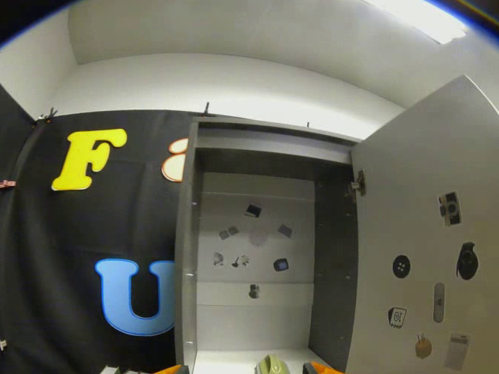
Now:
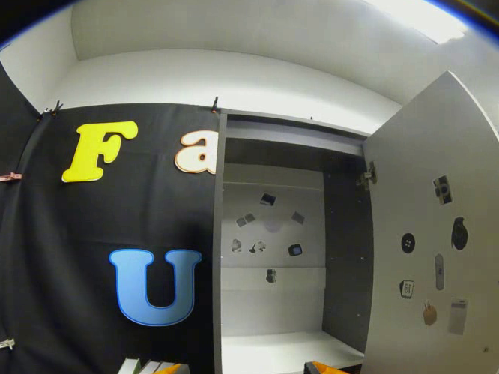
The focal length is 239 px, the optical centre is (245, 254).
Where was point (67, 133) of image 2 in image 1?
[59, 141]
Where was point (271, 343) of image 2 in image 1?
[249, 360]
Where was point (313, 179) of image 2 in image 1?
[304, 189]
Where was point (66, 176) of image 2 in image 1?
[56, 184]
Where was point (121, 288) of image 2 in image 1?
[106, 298]
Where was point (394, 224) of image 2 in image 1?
[384, 243]
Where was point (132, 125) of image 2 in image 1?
[121, 133]
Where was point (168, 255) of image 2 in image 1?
[152, 266]
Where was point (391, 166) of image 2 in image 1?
[384, 177]
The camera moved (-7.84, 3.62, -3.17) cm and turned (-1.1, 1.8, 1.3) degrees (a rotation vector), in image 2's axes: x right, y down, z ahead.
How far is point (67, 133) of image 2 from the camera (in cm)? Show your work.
Same point in image 1: (59, 141)
Lens distortion: too large to triangulate
Depth by eye ~ 68.8 cm
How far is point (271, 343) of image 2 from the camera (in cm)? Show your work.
Same point in image 1: (249, 360)
Lens distortion: too large to triangulate
Depth by eye ~ 64.9 cm
